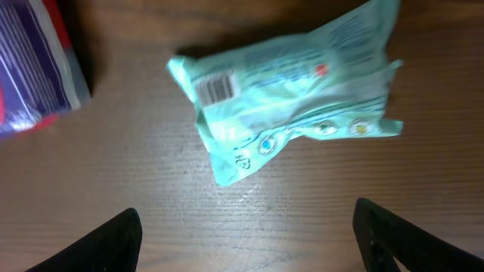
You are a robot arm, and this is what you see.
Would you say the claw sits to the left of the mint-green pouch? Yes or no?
yes
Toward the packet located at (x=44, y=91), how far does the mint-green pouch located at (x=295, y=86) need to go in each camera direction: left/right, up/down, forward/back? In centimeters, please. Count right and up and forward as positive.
[-12, +0, -1]
